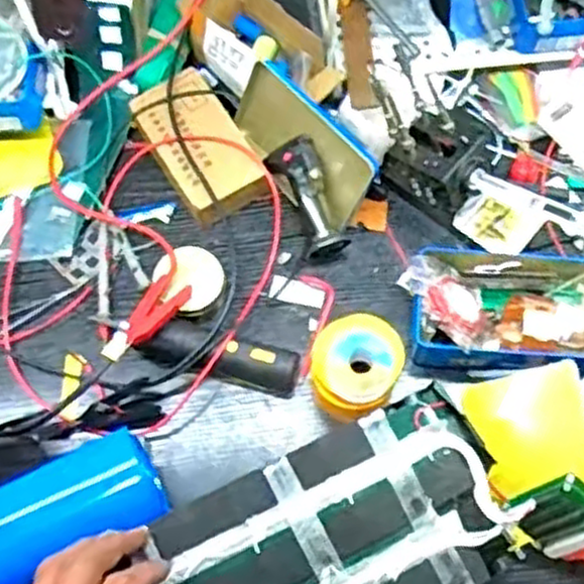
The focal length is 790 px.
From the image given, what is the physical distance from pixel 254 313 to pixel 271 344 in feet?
0.114

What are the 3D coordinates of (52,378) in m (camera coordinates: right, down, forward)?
(-0.229, 0.083, 0.765)

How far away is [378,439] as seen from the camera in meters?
0.613

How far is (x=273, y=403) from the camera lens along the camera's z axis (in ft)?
2.408

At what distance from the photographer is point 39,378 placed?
763 mm

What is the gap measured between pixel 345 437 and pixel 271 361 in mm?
128

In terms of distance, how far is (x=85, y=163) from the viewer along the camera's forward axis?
82.3 cm

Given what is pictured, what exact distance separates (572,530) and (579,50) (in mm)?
517

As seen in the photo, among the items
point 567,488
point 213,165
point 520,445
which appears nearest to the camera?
point 567,488

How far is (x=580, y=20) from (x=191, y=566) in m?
0.658

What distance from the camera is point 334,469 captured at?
0.608m

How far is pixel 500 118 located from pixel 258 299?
329 millimetres

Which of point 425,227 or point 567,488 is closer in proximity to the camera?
point 567,488

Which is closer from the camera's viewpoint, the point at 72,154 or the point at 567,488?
the point at 567,488

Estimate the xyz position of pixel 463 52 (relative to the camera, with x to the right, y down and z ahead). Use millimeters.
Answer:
(186, -259, 842)

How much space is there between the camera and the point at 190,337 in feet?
2.388

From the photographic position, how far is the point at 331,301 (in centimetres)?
76.5

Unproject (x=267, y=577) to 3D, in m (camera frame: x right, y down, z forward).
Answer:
(-0.017, 0.207, 0.576)

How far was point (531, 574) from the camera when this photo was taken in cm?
67.2

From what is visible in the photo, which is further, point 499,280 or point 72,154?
point 72,154

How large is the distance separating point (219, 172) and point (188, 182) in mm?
33

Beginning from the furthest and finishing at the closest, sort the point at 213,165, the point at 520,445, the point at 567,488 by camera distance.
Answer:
the point at 213,165, the point at 520,445, the point at 567,488

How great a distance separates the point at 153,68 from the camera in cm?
83.1
